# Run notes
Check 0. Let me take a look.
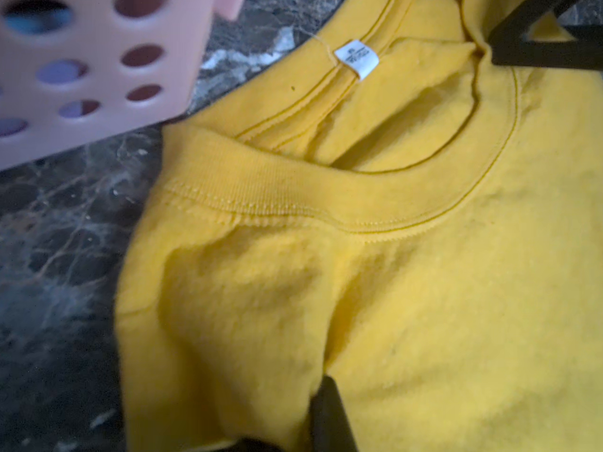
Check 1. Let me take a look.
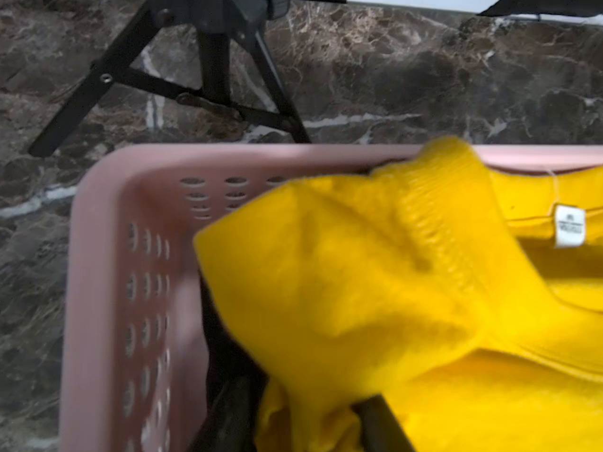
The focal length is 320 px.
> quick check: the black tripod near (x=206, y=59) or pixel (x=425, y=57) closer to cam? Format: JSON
{"value": "black tripod near (x=206, y=59)"}
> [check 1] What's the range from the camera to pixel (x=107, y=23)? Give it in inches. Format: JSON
{"value_in": 7}
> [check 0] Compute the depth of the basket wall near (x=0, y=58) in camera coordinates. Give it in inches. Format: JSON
{"value_in": 2}
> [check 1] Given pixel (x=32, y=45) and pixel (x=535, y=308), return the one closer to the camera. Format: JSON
{"value": "pixel (x=535, y=308)"}
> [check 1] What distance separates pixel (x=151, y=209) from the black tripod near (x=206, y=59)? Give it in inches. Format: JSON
{"value_in": 3}
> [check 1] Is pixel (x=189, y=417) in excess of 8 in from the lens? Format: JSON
{"value": false}
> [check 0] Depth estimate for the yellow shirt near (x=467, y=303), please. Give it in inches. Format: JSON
{"value_in": 5}
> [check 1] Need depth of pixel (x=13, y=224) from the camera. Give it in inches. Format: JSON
{"value_in": 6}
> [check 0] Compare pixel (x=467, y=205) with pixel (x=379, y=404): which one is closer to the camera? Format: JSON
{"value": "pixel (x=379, y=404)"}
